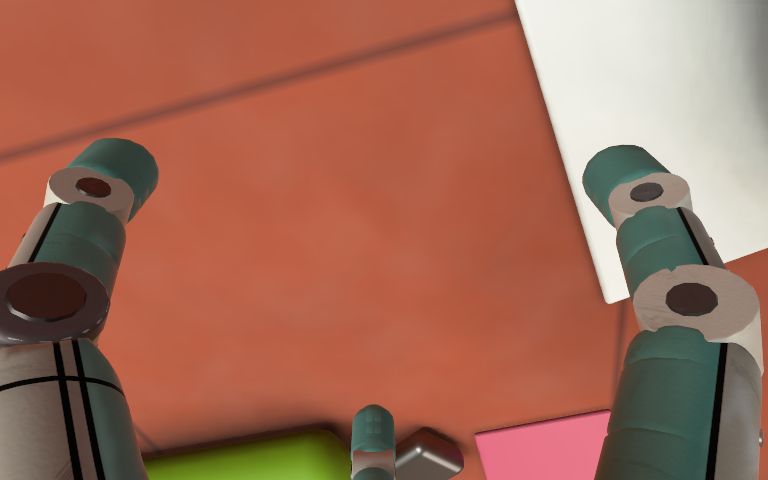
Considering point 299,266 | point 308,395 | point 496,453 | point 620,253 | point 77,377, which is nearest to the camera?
point 77,377

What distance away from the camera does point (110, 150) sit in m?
0.087

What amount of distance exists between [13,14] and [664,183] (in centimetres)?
22.2

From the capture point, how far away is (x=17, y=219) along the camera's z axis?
20.3 centimetres

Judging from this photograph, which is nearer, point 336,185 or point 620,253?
point 620,253

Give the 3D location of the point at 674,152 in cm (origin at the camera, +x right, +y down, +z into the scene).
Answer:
(13.2, -4.0, 18.6)

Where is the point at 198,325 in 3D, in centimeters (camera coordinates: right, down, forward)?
(-11.1, 5.1, 24.5)

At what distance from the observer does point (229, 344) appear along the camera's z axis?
0.833 ft

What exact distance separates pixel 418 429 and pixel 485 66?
0.255 meters

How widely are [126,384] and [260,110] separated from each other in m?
0.215

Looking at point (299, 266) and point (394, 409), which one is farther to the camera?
point (394, 409)

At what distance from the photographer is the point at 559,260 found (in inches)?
8.81

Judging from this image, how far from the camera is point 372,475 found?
126mm

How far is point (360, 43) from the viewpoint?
0.536 feet

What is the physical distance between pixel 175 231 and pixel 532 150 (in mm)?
180

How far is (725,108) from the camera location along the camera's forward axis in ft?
0.576

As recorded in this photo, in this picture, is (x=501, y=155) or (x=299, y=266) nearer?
(x=501, y=155)

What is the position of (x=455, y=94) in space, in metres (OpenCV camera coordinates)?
(0.031, -0.062, 0.175)

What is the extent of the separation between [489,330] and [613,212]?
181mm

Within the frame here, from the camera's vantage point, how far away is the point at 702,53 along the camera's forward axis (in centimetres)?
16.3

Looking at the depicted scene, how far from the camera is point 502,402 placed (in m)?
0.291

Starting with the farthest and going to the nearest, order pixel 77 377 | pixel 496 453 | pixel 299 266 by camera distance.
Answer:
pixel 496 453 → pixel 299 266 → pixel 77 377

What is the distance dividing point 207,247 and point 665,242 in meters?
0.202
